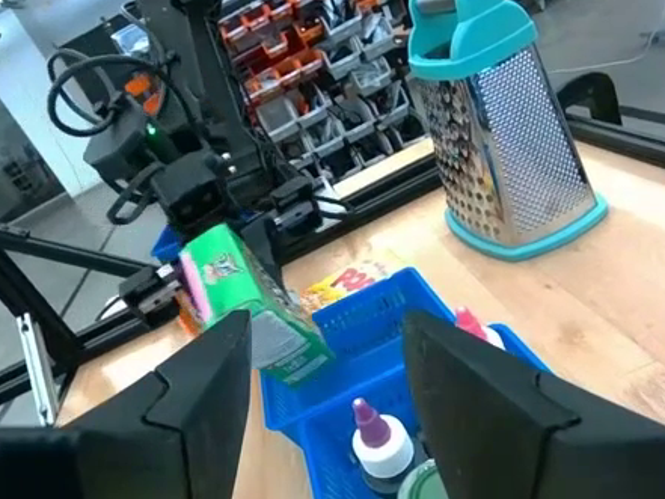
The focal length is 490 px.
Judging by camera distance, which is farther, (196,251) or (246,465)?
(246,465)

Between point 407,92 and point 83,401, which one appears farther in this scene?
point 407,92

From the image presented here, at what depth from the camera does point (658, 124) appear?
2211mm

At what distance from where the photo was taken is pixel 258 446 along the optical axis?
0.405 metres

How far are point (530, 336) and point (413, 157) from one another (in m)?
0.415

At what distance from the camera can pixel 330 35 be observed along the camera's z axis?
2.057 meters

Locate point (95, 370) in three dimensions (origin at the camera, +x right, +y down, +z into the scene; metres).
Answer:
(-0.326, 0.166, 0.636)

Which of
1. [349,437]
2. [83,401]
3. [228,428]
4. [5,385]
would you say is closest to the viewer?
[228,428]

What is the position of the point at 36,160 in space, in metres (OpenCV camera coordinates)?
(-3.044, -0.918, 4.663)

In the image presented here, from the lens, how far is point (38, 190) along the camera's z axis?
15.454 ft

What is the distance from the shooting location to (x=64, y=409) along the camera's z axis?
586 mm

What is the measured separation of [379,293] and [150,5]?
1.324 ft

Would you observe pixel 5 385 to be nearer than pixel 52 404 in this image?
No

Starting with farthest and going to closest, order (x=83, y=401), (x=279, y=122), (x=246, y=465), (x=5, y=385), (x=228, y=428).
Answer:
1. (x=279, y=122)
2. (x=5, y=385)
3. (x=83, y=401)
4. (x=246, y=465)
5. (x=228, y=428)

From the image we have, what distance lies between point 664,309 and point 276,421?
0.928 feet

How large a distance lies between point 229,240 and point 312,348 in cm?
10.1

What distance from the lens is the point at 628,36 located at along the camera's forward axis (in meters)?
3.135

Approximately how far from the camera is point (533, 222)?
45.9 cm

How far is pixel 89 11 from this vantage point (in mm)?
4418

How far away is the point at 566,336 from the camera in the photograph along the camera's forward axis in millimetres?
378

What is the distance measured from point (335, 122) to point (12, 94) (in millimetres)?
3986

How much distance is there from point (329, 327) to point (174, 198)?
176 mm

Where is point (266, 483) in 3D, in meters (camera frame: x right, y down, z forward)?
(-0.052, 0.181, 0.372)
